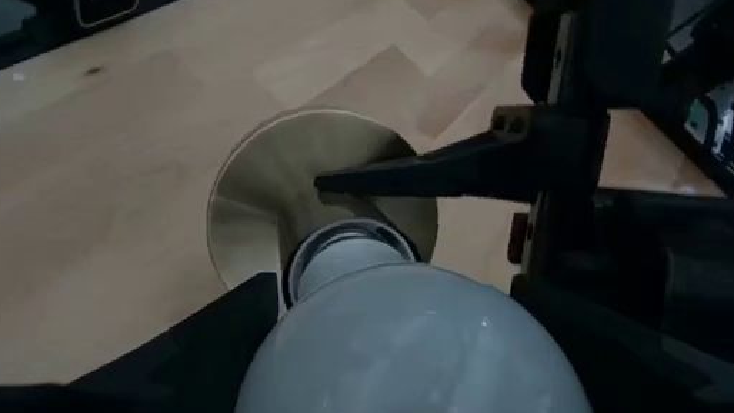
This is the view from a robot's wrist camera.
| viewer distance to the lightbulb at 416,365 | 7.2 centimeters. |
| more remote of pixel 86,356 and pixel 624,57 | Pixel 86,356. |
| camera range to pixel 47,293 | 21.6 centimeters. |
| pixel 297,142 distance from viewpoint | 20.7 centimeters. |
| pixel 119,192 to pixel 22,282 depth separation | 3.9 centimeters. |
